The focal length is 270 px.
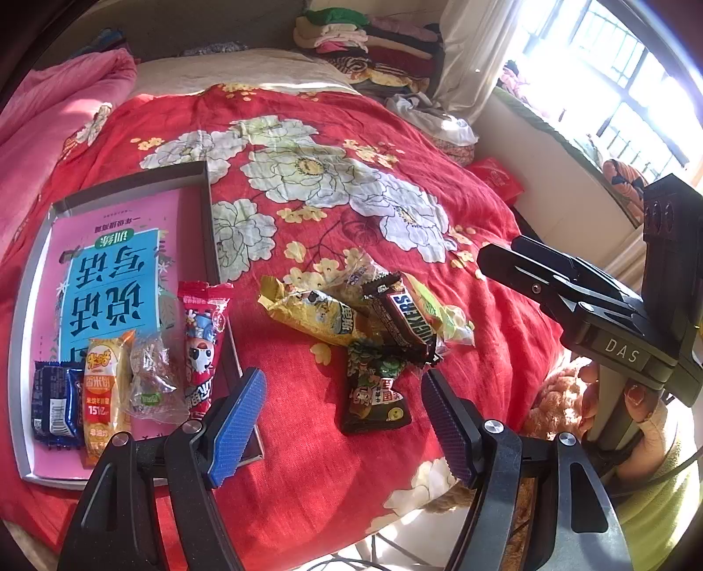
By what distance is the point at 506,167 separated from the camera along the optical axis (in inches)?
51.20

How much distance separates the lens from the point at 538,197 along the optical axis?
1.211m

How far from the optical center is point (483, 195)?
383mm

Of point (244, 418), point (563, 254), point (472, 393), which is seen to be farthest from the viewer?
point (472, 393)

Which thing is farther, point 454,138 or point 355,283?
point 454,138

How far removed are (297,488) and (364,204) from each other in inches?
11.06

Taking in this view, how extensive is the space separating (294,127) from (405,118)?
111.5cm

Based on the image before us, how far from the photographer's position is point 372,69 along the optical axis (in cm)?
115.7

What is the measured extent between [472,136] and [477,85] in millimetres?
440

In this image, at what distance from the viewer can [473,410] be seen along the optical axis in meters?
0.083

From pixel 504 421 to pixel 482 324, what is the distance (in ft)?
0.366

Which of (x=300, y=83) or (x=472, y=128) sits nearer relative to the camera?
(x=300, y=83)

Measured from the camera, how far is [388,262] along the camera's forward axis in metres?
0.268

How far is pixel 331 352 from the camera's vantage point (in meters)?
0.215

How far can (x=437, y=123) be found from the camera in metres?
1.107

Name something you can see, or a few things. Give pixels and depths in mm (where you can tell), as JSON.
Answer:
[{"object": "orange packet", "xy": [103, 391]}, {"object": "blue packet", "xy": [55, 406]}, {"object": "clear packet", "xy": [154, 378]}, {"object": "grey tray", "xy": [207, 211], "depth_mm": 229}, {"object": "yellow packet", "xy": [312, 316], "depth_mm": 201}, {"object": "red cartoon packet", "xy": [204, 347], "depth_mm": 145}]

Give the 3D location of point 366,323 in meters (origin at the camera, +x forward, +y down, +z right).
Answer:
(0.213, 0.017, 0.016)

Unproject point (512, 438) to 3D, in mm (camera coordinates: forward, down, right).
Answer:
(66, 43, 53)
